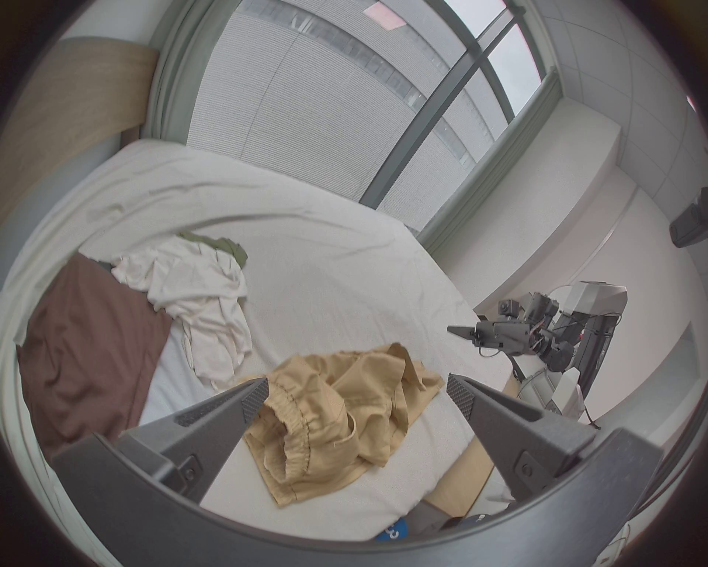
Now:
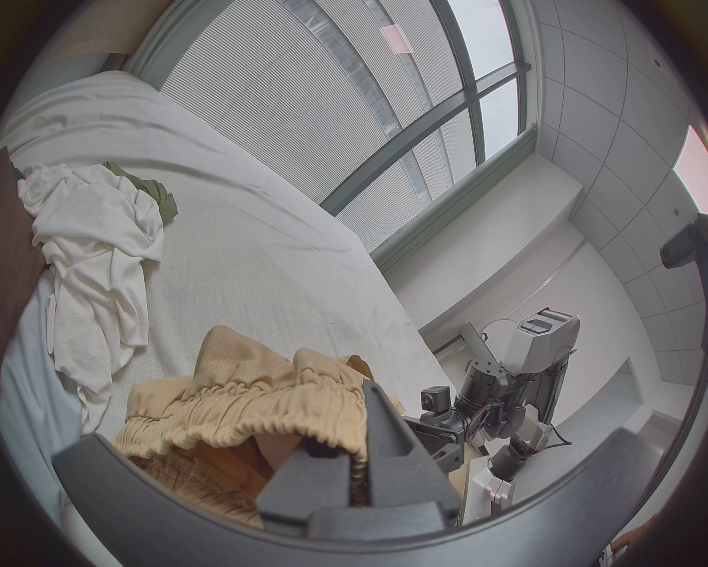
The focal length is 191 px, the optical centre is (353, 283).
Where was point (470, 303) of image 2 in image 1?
[529, 271]
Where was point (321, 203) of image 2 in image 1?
[363, 195]
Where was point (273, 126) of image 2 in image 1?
[297, 143]
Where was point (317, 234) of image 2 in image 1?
[360, 235]
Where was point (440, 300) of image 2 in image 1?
[496, 272]
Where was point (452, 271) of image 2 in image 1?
[504, 240]
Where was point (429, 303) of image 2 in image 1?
[484, 278]
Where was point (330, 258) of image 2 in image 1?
[375, 256]
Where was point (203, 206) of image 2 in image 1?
[263, 243]
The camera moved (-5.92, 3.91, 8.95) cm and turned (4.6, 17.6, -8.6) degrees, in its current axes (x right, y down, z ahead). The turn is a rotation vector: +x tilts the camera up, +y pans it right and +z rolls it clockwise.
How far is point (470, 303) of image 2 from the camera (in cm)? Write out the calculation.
Match in image 1: (529, 271)
Lens distortion: too large to triangulate
Depth ~ 229.0 cm
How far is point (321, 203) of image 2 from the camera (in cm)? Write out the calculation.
Match in image 1: (363, 195)
Lens distortion: small
Corrected for the turn = (363, 195) rotated by (-4.6, -17.6, 8.6) degrees = (316, 209)
Shift in y = 209 - 203 = 6 px, too small to triangulate
Depth ~ 144.0 cm
